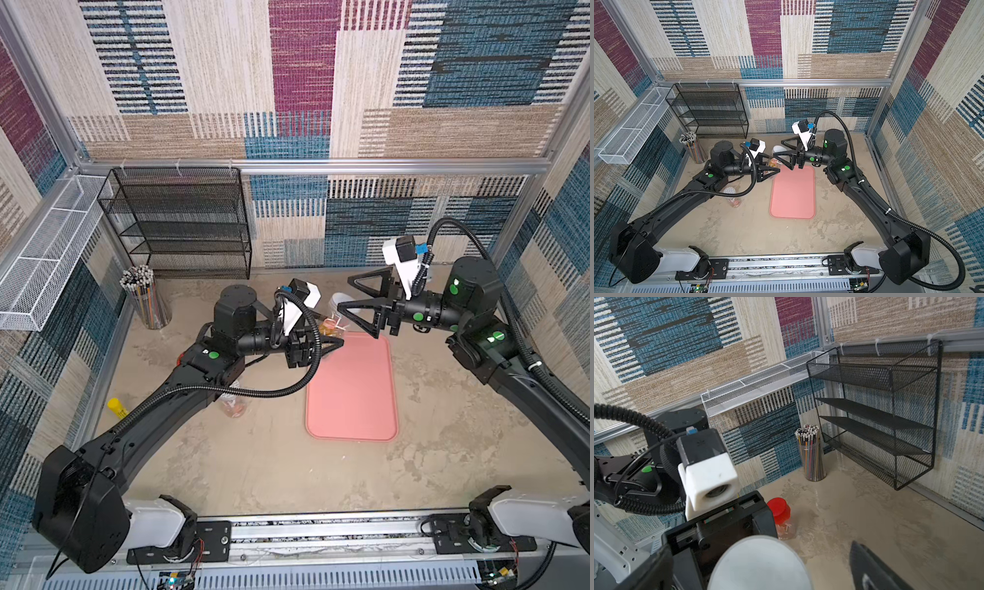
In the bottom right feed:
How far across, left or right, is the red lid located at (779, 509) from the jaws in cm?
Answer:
right by 4.3
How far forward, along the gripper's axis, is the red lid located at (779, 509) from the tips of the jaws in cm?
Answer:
34.1
